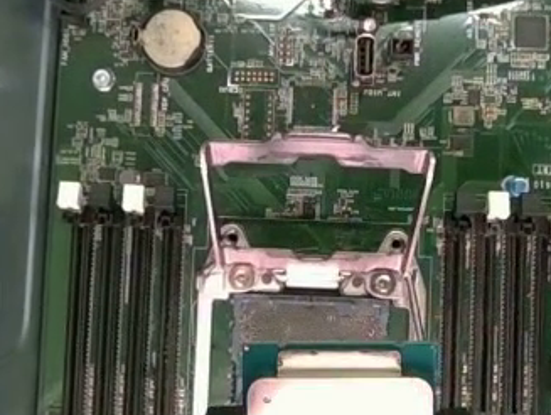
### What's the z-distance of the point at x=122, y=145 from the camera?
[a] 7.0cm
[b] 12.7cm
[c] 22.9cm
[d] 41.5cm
c

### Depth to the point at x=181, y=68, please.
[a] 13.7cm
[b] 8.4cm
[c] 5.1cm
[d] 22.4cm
d

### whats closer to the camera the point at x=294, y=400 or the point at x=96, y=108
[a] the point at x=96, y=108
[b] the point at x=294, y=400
b

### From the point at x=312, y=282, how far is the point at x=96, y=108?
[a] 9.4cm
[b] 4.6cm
a

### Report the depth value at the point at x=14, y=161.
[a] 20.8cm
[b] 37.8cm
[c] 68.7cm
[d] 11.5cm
a

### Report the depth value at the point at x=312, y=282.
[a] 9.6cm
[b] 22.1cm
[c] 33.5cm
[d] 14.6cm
b

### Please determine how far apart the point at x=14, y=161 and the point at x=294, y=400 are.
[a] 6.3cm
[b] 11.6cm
b

